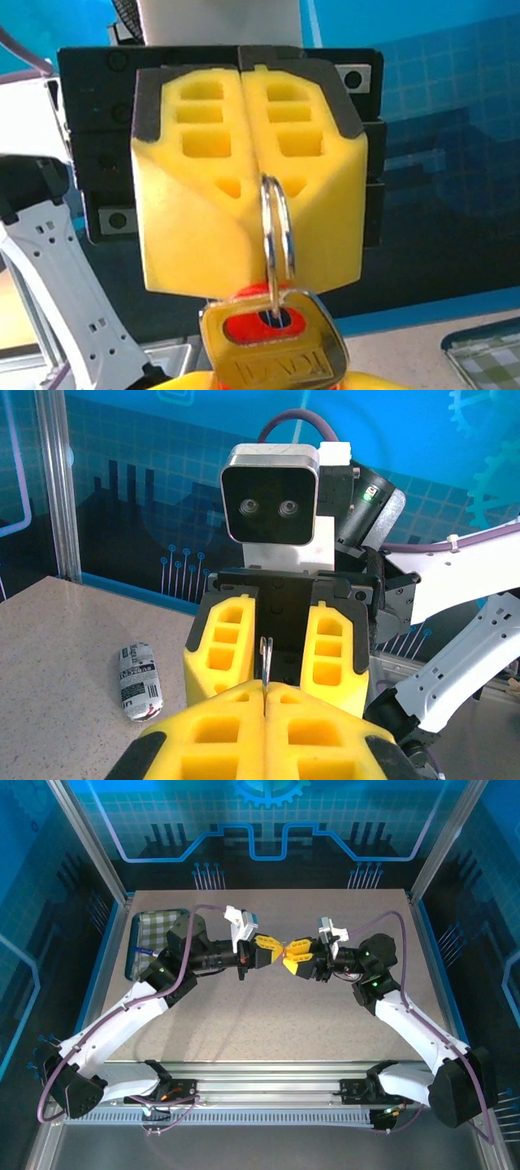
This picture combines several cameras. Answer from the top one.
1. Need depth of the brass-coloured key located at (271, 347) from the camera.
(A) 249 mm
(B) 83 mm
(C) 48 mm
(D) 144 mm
B
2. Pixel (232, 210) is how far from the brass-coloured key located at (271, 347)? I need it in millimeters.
24 mm
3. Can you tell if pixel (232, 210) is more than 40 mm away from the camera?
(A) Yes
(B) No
A
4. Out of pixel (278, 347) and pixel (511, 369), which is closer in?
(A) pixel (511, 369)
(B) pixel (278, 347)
B
